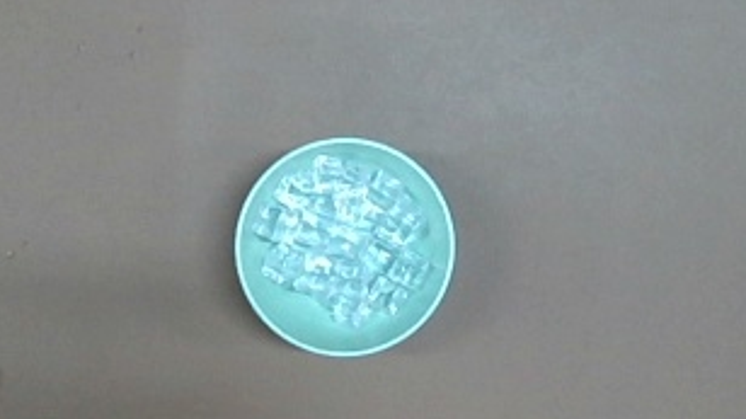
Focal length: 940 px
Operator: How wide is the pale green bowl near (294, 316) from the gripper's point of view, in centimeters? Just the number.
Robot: 13.5
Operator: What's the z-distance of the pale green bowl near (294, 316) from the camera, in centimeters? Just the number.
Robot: 59.8
